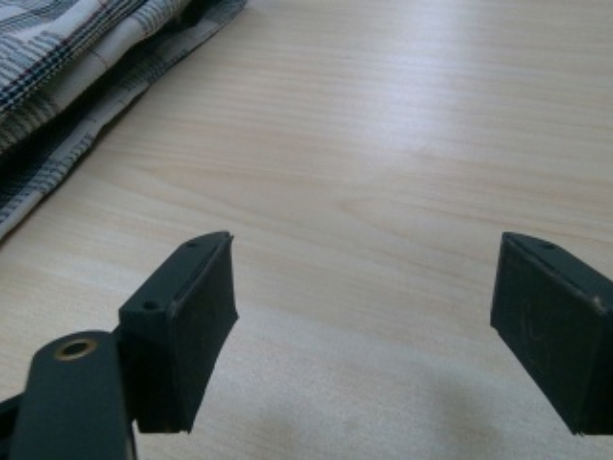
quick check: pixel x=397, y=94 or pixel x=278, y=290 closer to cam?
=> pixel x=278, y=290
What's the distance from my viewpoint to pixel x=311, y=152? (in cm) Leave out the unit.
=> 19.3
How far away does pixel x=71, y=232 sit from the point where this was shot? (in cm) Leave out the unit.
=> 17.4
